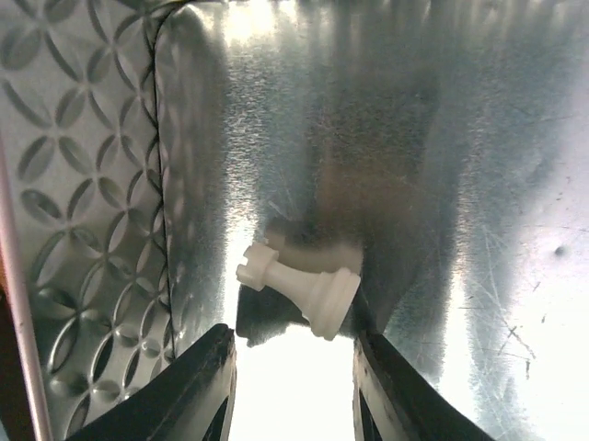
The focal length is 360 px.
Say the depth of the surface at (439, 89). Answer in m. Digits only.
0.081
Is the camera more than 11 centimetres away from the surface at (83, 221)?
No.
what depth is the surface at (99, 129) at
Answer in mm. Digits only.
76
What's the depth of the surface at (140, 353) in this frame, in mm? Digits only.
94
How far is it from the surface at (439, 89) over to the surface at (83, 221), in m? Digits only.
0.082
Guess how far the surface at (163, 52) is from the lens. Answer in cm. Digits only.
9.1
